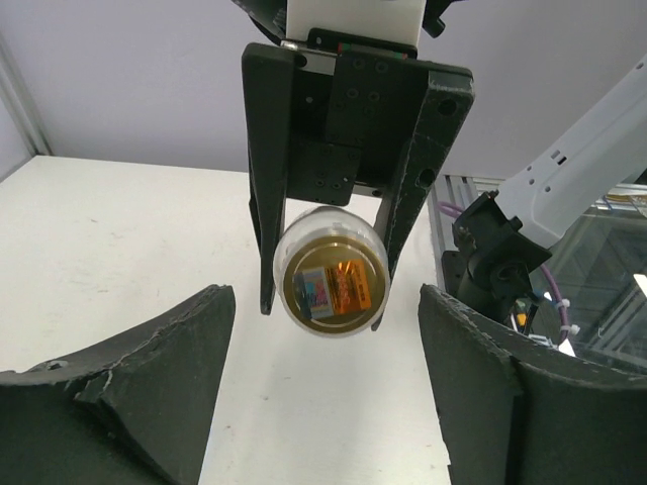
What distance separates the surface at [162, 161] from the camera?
It's 74.5 centimetres away.
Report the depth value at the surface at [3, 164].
Around 67.6 centimetres.
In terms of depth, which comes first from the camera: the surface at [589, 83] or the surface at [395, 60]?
The nearer one is the surface at [395, 60].
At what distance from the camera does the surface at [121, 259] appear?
52.7 centimetres or so.
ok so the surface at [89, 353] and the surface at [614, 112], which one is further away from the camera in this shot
The surface at [614, 112] is the farther one.
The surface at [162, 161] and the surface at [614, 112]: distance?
About 69.2 centimetres, straight-line.
